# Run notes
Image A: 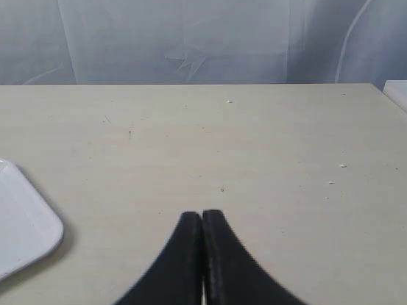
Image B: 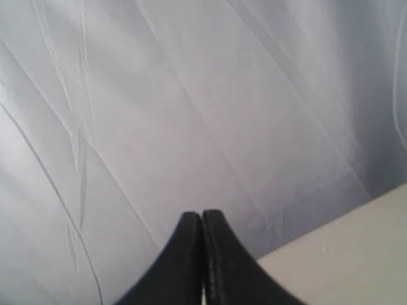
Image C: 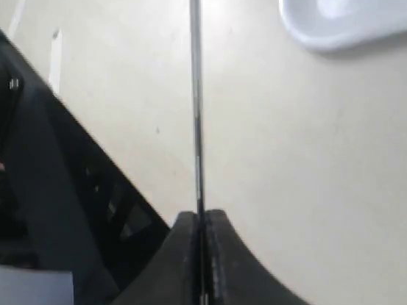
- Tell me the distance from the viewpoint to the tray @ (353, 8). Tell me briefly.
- 7.8 inches, roughly.
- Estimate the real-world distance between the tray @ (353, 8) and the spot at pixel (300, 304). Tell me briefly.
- approx 7.0 inches
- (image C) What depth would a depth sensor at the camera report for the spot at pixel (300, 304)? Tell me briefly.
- Close to 2.7 inches.
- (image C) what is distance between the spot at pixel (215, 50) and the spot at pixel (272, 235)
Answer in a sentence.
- My estimate is 5.2 inches.
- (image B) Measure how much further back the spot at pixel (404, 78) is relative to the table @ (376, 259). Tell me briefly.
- Roughly 8.8 inches.
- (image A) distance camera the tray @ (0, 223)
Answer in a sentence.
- The camera is 14.6 inches from the tray @ (0, 223).
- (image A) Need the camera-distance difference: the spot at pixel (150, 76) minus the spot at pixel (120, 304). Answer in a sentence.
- It's 28.5 inches farther away.
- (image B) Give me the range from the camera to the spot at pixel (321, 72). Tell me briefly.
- About 29.7 inches from the camera.
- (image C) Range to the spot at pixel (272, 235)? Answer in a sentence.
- The camera is 8.8 inches from the spot at pixel (272, 235).
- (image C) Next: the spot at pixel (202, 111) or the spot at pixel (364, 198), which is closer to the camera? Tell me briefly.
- The spot at pixel (364, 198), I think.
